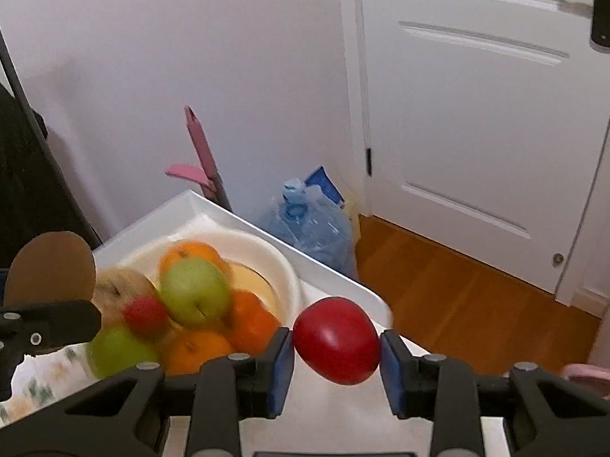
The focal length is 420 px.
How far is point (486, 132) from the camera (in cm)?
111.5
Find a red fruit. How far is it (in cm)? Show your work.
Location: (335, 339)
Edges: (306, 308), (371, 373)
Size in the image = √((371 - 306)² + (373 - 308)²) = 92 px
Real size ≈ 3.1 cm
Distance = focal length × real size / size in the image = 420 × 3.1 / 92 = 14.2 cm
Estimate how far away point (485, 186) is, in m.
1.228
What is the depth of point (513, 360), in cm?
112.0
